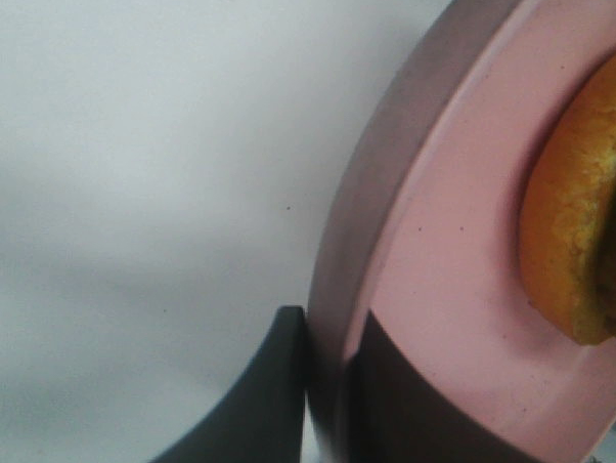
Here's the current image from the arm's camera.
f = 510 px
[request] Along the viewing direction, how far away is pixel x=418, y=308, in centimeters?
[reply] About 14.0cm.
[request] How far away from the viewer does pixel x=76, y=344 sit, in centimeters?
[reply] Roughly 20.9cm from the viewpoint.
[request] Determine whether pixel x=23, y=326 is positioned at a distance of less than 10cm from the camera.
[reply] No.
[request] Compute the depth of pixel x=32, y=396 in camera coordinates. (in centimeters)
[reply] It's about 20.8cm away.
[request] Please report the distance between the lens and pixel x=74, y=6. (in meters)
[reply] Depth: 0.167m.
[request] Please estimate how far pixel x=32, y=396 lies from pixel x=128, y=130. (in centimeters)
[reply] 11.2cm
